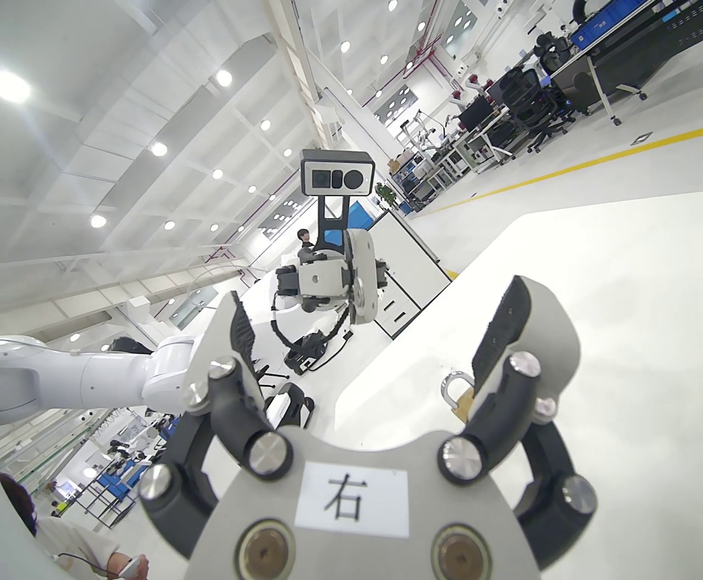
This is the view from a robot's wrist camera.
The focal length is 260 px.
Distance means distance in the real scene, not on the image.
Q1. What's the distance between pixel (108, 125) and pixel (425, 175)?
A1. I get 5.51 meters.

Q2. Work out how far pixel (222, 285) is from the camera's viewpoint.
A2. It's about 6.17 meters away.

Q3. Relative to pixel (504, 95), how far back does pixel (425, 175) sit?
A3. Pixel (425, 175) sits 2.26 meters further back.

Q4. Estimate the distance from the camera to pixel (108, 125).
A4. I'd say 2.71 meters.

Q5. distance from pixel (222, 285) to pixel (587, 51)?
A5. Estimated: 6.97 meters.

